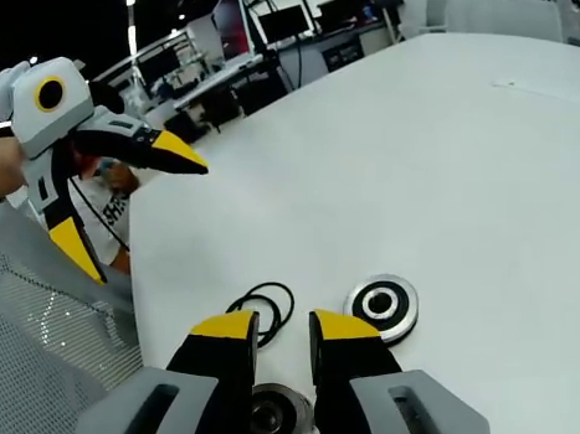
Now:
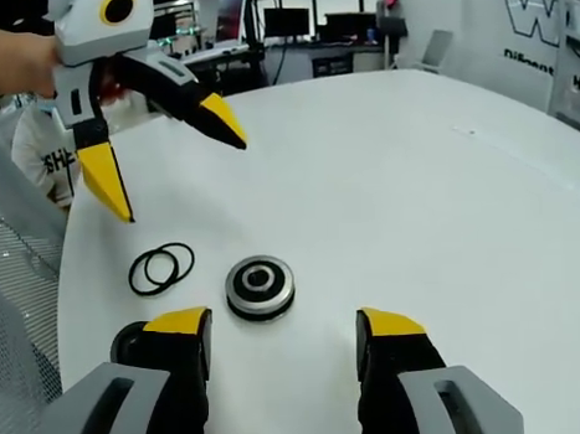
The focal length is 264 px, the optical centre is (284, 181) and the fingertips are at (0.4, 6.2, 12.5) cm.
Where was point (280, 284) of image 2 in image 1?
[404, 305]
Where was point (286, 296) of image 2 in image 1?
[415, 315]
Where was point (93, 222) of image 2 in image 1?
[161, 277]
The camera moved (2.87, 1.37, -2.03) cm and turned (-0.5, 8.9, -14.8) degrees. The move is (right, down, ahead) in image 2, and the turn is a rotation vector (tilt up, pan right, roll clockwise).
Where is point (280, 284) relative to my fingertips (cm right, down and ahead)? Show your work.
Match in image 1: (404, 305)
Lens distortion: too large to triangulate
Depth by eye: about 14.5 cm
Right of the camera: about -0.3 cm
Down from the camera: about 6.0 cm
From the fingertips = (right, down, depth) - fingertips = (-0.3, 6.0, 14.5) - (0.4, 6.2, 12.5) = (-0.7, -0.2, 2.0) cm
If I closed now, would that point be between the fingertips? no
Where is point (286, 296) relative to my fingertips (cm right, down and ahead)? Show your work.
Match in image 1: (415, 315)
Lens distortion: too large to triangulate
Depth by eye: about 13.9 cm
Right of the camera: about 0.1 cm
Down from the camera: about 6.5 cm
From the fingertips = (right, down, depth) - fingertips = (0.1, 6.5, 13.9) - (0.4, 6.2, 12.5) = (-0.3, 0.3, 1.4) cm
If I closed now, would that point be between the fingertips? maybe
